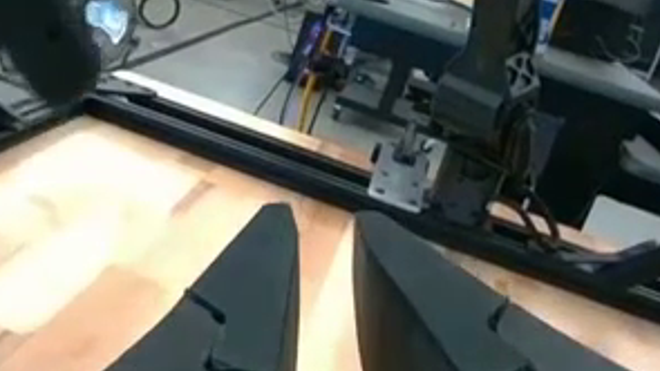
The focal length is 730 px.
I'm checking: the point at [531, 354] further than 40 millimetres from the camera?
Yep
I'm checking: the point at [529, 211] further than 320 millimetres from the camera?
Yep
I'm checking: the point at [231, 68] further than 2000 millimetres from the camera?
Yep
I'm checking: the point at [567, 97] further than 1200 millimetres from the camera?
Nope
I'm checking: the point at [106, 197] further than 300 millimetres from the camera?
Yep
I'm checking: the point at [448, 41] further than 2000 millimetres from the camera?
Nope
